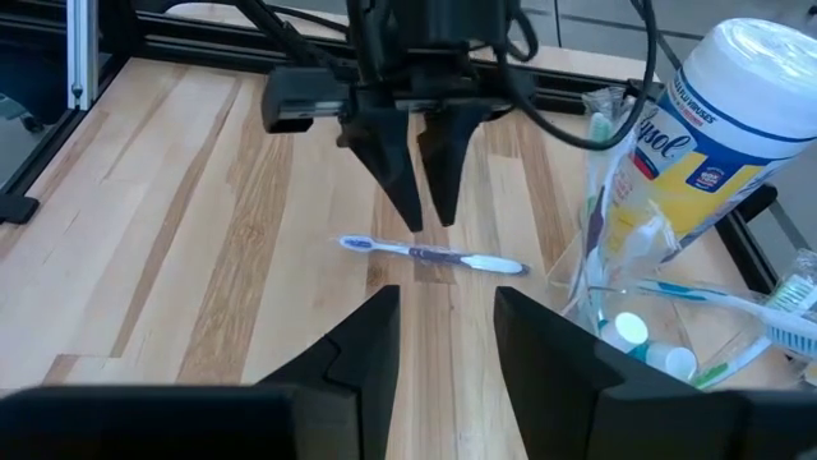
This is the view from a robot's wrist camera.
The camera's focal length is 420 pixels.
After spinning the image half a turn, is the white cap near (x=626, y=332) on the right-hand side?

no

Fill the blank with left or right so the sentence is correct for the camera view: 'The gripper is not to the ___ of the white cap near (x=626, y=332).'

right

